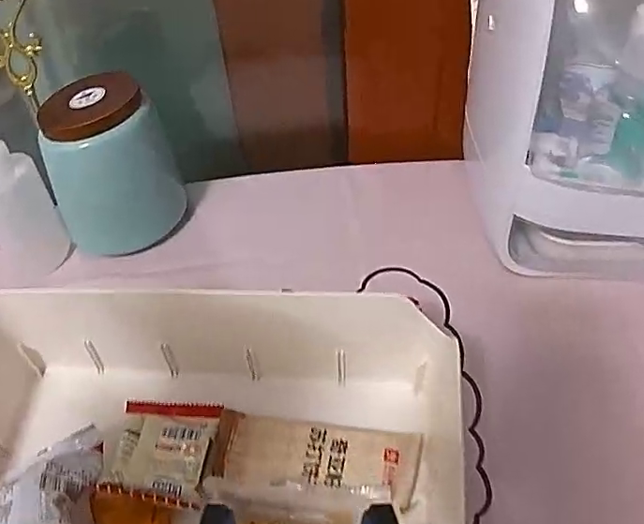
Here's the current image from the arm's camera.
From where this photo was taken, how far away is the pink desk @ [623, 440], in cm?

34.9 cm

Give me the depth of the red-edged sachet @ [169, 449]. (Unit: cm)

33.8 cm

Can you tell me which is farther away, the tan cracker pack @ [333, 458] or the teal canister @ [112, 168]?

the teal canister

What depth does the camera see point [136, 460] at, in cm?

32.6 cm

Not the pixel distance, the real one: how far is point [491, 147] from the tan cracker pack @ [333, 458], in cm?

25.0 cm

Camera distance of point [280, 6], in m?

0.480 m

